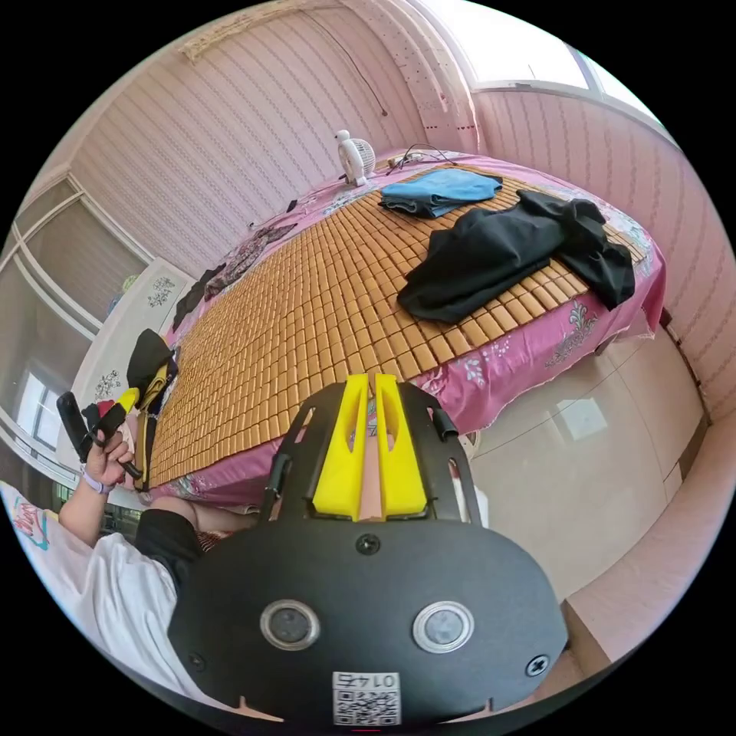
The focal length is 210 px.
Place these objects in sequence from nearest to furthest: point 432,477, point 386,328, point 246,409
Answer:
point 432,477, point 386,328, point 246,409

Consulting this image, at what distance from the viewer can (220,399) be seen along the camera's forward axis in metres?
0.415

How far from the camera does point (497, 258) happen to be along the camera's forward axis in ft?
0.710

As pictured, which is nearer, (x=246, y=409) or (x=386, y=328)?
(x=386, y=328)

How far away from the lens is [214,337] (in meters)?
0.605

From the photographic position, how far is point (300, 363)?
0.339 m

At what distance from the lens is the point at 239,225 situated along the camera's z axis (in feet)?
4.173

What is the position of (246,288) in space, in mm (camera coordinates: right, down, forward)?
(-438, -307, 663)

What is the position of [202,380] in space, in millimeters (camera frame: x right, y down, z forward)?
(-474, 17, 507)

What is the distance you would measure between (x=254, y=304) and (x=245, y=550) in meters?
0.649

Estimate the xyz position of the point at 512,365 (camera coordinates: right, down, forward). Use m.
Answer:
(0.178, -0.012, 0.232)

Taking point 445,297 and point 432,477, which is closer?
point 432,477

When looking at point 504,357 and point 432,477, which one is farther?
point 504,357

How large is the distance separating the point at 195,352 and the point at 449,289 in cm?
84.9

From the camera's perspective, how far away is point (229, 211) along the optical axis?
1.158 metres

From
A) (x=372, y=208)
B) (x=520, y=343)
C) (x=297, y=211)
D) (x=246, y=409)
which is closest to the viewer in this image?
(x=520, y=343)

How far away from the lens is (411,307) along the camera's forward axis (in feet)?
0.929

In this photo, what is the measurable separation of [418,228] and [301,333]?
320mm

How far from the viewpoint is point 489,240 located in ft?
0.679

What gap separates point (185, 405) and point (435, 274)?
72.4 centimetres

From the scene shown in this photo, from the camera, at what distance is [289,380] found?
0.333 m

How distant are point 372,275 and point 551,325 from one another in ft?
0.968

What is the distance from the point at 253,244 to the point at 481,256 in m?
1.067
